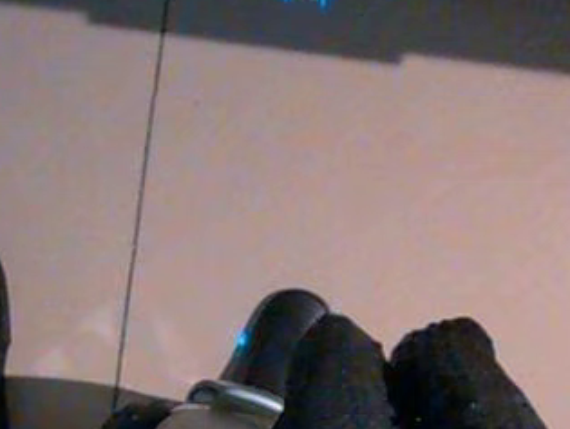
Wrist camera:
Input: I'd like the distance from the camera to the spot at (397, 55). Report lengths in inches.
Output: 25.1 inches
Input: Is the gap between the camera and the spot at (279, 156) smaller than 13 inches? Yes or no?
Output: no
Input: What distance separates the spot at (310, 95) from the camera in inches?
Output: 24.6 inches
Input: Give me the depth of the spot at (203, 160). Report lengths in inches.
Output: 25.3 inches
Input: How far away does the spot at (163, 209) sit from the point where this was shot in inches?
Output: 25.3 inches
